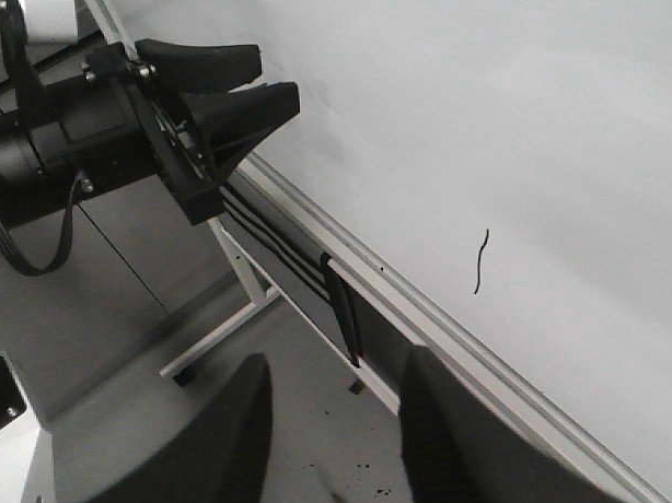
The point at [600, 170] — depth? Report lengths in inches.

The camera is 8.1in from the point at [600, 170].

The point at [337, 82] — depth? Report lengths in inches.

The camera is 12.9in from the point at [337, 82].

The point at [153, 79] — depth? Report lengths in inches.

The camera is 11.8in from the point at [153, 79].

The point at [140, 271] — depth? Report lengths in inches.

The camera is 48.1in from the point at [140, 271].

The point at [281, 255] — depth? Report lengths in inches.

The camera is 28.6in from the point at [281, 255].

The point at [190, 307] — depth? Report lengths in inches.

The camera is 55.3in from the point at [190, 307].

